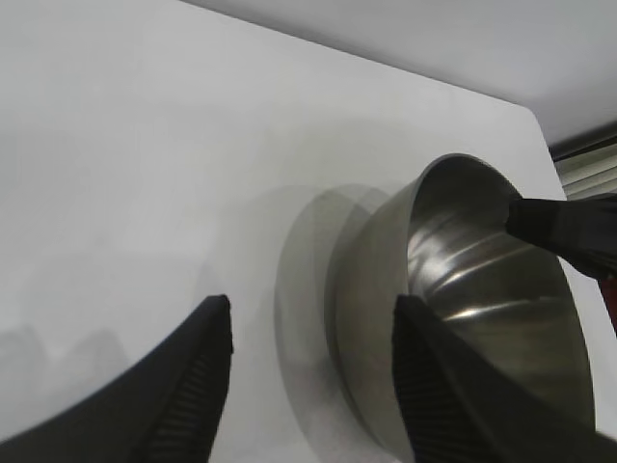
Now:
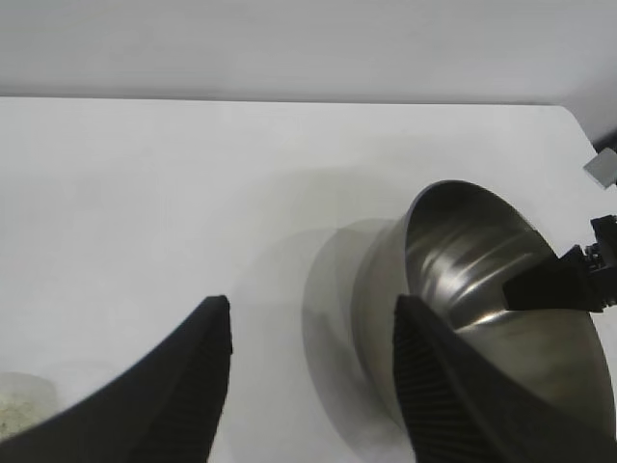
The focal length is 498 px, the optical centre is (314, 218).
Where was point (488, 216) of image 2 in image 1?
[492, 199]
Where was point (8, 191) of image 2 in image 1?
out of view
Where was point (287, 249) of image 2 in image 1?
[264, 204]
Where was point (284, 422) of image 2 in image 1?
[247, 417]
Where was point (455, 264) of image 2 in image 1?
[445, 248]
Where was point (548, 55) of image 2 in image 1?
[539, 47]
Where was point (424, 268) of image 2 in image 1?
[411, 249]
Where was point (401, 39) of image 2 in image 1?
out of view
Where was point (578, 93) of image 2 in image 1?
[546, 97]
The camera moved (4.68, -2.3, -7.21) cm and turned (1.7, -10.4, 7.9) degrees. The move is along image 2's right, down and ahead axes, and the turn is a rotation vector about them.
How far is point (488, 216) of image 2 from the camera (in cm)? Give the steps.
Match in image 1: (492, 199)
Lens distortion: small
Without the rotation = (492, 199) rotated by (-1.7, 10.4, -7.9) degrees = (598, 180)
Disparity in x = 598 − 488 = 110 px
Pixels from centre = 598 − 314 = 284 px
Depth = (focal length × move right − pixels from centre × move ahead) ÷ disparity = (498 × 4.68 − 284 × (-7.21)) ÷ 110 = (2330.64 − (-2047.64)) ÷ 110 = 4378.28 ÷ 110 = 39.8 cm
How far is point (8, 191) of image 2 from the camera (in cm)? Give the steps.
Match in image 1: out of view, so can't triangulate
Estimated depth ≈ 30.8 cm
